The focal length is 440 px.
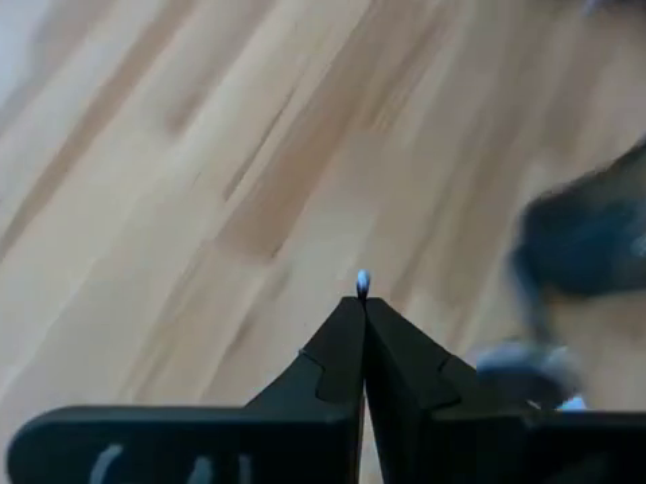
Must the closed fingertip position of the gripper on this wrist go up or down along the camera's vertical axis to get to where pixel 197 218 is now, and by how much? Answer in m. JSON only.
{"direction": "up", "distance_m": 0.035}

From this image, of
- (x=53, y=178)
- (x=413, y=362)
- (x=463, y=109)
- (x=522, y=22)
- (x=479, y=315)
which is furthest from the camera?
(x=522, y=22)

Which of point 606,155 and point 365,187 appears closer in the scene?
point 365,187

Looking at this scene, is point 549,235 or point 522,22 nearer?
point 549,235

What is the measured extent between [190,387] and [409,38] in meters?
0.29

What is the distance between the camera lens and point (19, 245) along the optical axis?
0.807 feet

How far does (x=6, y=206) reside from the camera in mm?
249

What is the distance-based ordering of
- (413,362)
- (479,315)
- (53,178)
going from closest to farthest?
1. (413,362)
2. (53,178)
3. (479,315)

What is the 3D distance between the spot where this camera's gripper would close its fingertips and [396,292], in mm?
176

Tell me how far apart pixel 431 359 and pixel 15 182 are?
273mm

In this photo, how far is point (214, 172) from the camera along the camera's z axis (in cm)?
27.8

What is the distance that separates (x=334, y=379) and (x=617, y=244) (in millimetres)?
232

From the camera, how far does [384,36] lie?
0.33 meters

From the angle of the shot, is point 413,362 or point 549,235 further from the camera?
point 549,235

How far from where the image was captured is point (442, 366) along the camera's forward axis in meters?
0.07

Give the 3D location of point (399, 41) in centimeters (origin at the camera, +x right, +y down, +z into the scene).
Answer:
(5.8, -15.2, 32.9)

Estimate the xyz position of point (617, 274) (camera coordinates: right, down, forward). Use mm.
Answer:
(172, 19, 250)

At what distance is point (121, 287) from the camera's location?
25.1 cm

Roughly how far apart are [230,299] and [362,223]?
9.7 centimetres

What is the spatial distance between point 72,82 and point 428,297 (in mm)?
265

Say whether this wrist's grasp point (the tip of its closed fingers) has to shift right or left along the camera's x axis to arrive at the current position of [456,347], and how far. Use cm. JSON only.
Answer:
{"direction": "right", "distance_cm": 7.5}

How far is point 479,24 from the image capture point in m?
0.35

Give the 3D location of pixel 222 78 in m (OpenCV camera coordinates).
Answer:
(-0.067, -0.110, 0.294)

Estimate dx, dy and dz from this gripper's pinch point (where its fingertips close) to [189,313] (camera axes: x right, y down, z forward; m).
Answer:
(-0.090, 0.022, 0.145)

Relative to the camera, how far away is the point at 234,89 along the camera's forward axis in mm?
294

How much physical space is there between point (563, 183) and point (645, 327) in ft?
0.40

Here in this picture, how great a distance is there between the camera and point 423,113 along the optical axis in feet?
1.04
